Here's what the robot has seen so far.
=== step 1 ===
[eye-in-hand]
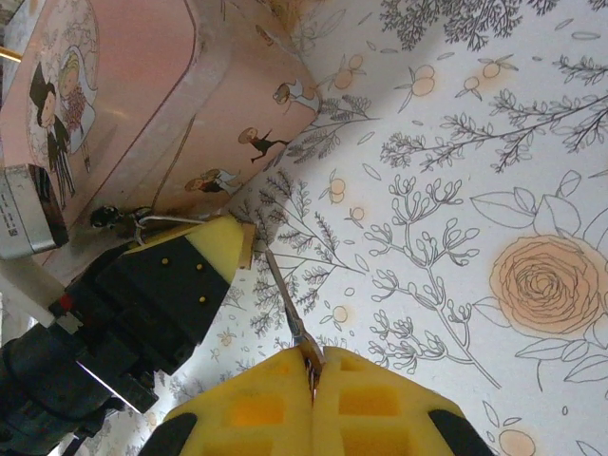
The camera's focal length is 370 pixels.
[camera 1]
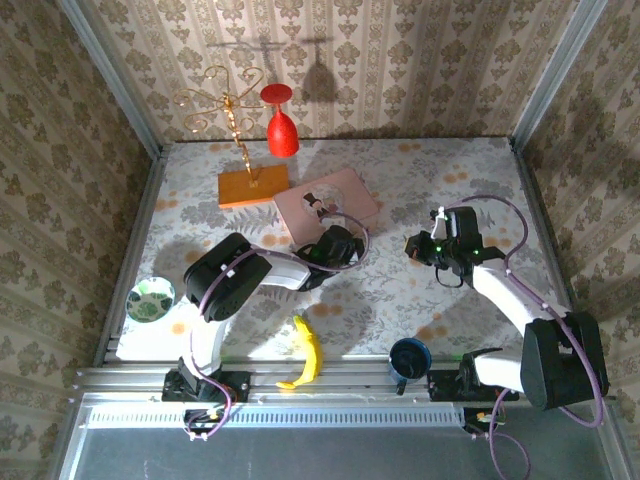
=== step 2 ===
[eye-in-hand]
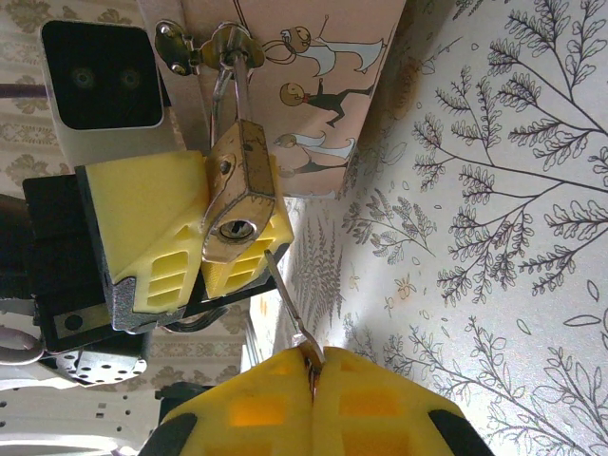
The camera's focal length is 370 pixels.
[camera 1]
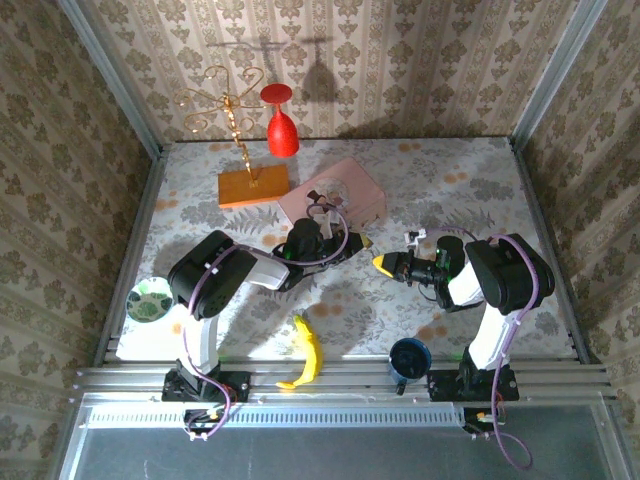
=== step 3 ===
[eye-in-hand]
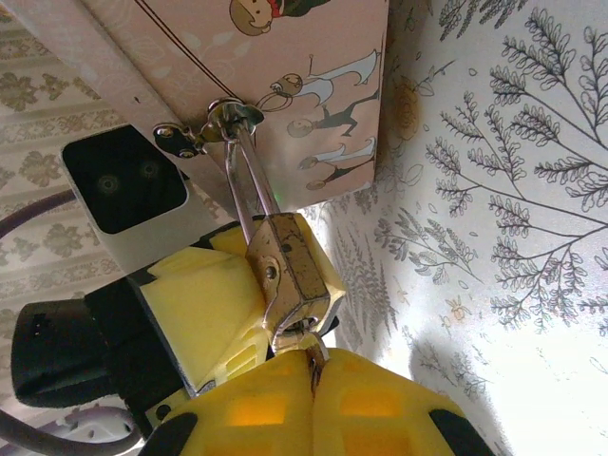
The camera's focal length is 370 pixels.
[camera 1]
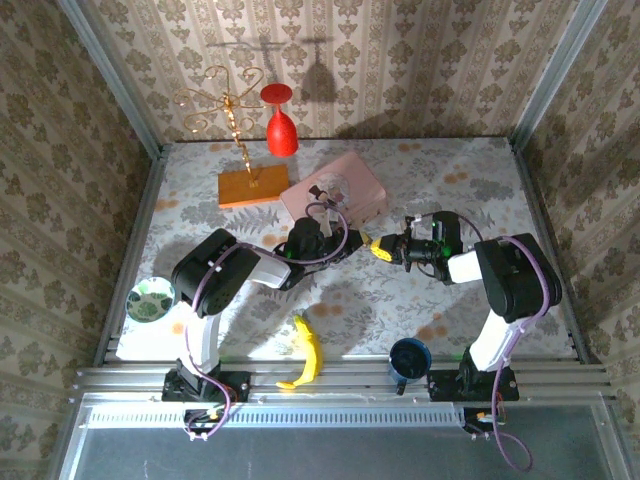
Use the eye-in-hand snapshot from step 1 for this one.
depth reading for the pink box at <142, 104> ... 17.2 cm
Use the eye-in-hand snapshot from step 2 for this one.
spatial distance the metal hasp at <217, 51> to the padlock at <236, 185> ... 6.6 cm
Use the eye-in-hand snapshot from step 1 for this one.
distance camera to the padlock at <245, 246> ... 23.5 cm
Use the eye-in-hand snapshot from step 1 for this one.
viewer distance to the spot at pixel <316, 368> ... 8.0 cm
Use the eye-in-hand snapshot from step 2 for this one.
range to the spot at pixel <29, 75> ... 67.0 cm
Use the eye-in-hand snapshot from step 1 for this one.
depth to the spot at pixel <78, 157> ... 21.4 cm
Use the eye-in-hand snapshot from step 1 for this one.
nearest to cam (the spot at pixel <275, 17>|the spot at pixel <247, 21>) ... the spot at pixel <247, 21>
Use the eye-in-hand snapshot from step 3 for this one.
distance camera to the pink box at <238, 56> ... 11.1 cm
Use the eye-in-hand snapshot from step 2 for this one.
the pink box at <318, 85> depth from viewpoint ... 15.3 cm
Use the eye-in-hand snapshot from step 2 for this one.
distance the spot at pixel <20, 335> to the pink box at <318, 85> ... 25.3 cm
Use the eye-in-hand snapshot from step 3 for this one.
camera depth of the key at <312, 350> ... 8.7 cm
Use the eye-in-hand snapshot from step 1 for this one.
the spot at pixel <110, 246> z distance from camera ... 23.2 cm
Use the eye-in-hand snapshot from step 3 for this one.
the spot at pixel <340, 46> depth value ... 12.2 cm
